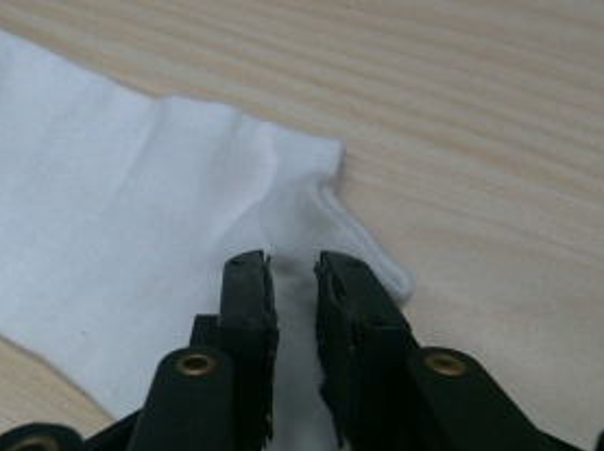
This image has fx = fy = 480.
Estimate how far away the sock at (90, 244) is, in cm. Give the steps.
True size ≈ 8.2 cm
Endpoints: (26, 348), (181, 98)
Size in the image = √((181 - 26)² + (348 - 98)²) = 294 px
Distance from the camera = focal length · true size / size in the image = 480 · 8.2 / 294 = 13.4 cm
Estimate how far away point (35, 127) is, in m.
0.143
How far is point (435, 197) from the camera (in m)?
0.127
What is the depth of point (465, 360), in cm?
6.8
